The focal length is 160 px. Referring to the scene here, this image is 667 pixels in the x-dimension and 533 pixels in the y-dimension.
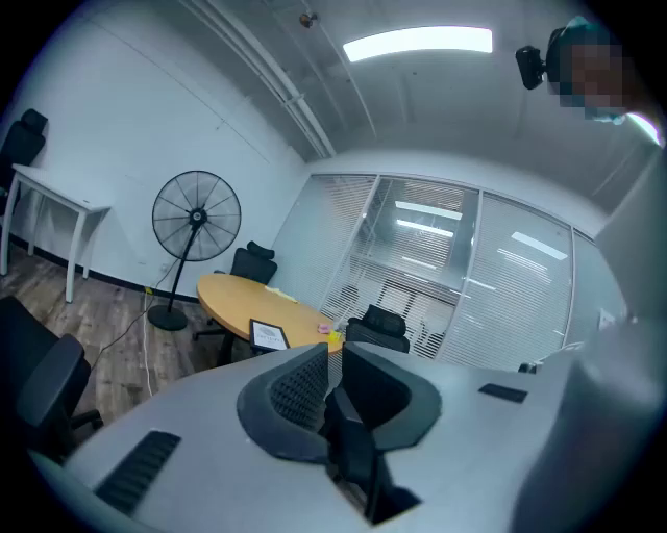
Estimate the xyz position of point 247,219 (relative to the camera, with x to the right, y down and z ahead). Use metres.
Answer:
(-1.118, -0.603, 1.823)

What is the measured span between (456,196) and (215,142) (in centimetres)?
262.2

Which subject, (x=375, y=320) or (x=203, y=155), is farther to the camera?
(x=203, y=155)

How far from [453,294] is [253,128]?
9.352 feet

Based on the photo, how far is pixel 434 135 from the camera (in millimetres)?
1462

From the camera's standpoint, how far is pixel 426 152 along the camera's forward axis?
4.748ft

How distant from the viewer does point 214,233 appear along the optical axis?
3.825 ft

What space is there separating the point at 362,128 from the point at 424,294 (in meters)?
2.658

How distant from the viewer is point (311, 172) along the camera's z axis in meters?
2.214

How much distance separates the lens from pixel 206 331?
1.103 m

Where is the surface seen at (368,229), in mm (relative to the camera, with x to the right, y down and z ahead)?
(339, -367, 1537)

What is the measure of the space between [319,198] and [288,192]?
0.598m

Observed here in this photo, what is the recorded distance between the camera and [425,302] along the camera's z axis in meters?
1.126

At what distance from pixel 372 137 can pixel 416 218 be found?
60.87 inches

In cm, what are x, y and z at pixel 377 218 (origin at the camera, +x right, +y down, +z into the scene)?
(43.6, -48.7, 152.5)

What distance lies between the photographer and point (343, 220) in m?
1.686

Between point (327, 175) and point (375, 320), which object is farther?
point (327, 175)

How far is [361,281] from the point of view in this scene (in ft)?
4.644

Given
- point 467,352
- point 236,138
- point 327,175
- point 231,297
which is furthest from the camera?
point 327,175

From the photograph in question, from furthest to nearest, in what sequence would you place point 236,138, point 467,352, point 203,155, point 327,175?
point 327,175 > point 236,138 > point 203,155 > point 467,352

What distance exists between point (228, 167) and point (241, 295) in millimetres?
1648

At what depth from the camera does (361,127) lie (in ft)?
6.853
